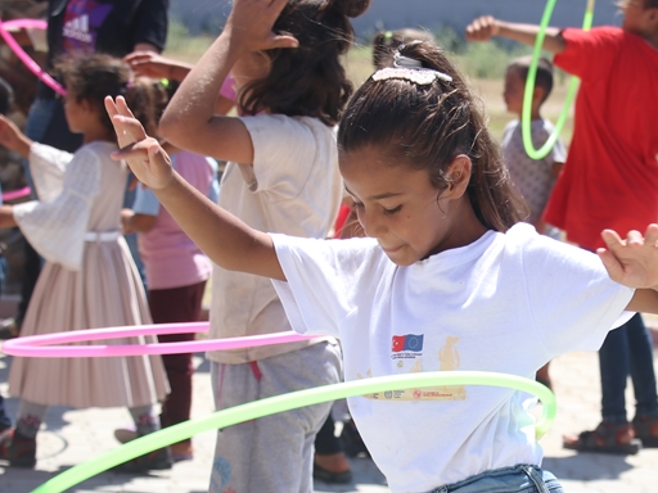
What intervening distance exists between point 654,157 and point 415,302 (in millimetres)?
5096

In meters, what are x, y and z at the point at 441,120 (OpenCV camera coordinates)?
(0.22, -0.25, 2.86)

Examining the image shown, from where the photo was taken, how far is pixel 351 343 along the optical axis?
9.88ft

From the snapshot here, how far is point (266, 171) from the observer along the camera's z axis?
3.93m

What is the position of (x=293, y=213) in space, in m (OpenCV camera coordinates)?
(-0.09, -0.09, 4.02)

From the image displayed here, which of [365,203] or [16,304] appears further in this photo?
[16,304]

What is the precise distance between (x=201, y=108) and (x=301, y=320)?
0.72 m

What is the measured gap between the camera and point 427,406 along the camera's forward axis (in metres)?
2.82

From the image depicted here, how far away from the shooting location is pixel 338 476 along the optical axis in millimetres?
6984

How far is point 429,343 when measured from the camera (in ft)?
9.37

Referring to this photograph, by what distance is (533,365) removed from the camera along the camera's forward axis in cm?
285

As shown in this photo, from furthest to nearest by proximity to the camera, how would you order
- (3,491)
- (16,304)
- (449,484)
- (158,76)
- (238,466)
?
(16,304), (3,491), (158,76), (238,466), (449,484)

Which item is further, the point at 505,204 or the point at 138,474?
the point at 138,474

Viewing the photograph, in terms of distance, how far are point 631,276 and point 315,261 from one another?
0.74 meters

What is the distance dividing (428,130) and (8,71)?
799 cm

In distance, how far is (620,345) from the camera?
7.55m

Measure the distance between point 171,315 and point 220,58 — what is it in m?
3.66

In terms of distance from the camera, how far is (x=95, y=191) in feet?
22.3

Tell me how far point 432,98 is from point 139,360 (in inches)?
170

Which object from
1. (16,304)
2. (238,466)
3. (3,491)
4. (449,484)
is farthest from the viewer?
(16,304)

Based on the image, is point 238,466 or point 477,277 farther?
point 238,466

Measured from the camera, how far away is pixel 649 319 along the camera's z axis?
10.4 metres

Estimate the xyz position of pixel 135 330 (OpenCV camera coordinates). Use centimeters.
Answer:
(-54, 24, 417)
